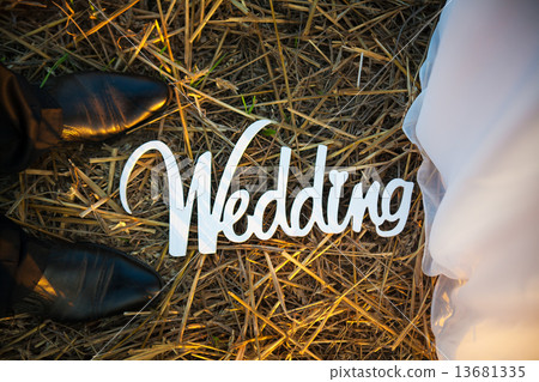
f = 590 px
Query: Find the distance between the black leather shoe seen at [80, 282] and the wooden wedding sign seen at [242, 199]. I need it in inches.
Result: 9.7 in
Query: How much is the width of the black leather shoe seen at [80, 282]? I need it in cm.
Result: 10.2 cm
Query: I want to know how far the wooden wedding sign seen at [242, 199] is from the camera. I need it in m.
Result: 0.813 m
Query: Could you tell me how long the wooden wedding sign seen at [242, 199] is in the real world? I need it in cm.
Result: 39.9 cm
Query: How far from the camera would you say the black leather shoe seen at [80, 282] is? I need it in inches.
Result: 31.2 in
